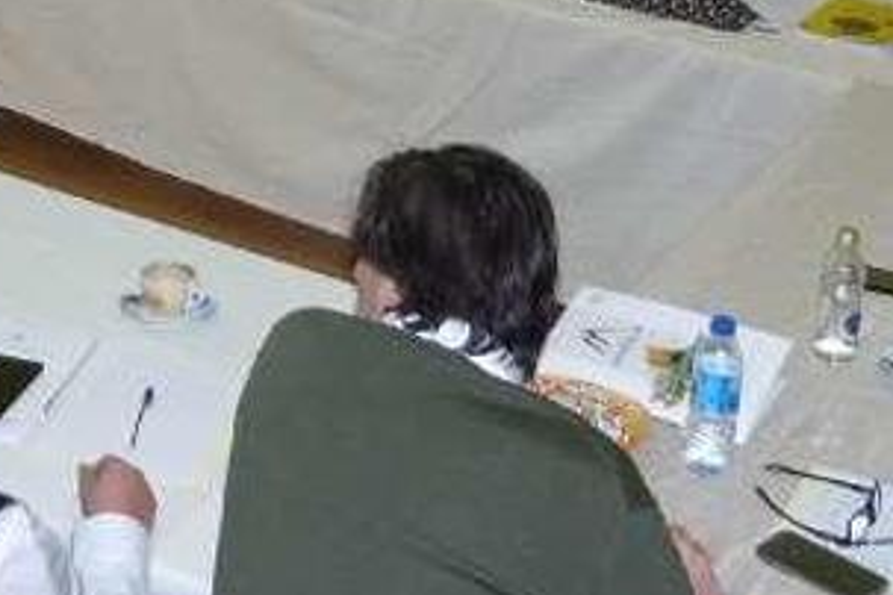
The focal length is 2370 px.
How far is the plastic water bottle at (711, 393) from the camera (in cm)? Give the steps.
Edges: (720, 313), (709, 471)
Physical span ≈ 18.4 cm
Span in the image = √((720 - 709)² + (471 - 313)²) = 158 px
Depth = focal length · physical span / span in the image = 2370 · 18.4 / 158 = 276.0 cm
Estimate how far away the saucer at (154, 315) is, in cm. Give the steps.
Edges: (119, 307), (218, 306)
Physical span ≈ 12.7 cm
Span in the image = √((218 - 119)² + (307 - 306)²) = 99 px
Depth = focal length · physical span / span in the image = 2370 · 12.7 / 99 = 304.0 cm
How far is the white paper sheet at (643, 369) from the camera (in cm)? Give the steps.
Edges: (553, 331), (778, 392)
Physical span ≈ 29.2 cm
Span in the image = √((778 - 553)² + (392 - 331)²) = 233 px
Depth = focal length · physical span / span in the image = 2370 · 29.2 / 233 = 297.0 cm
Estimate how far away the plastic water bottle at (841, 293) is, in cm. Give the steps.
Edges: (851, 227), (833, 362)
Physical span ≈ 17.7 cm
Span in the image = √((851 - 833)² + (362 - 227)²) = 136 px
Depth = focal length · physical span / span in the image = 2370 · 17.7 / 136 = 308.4 cm
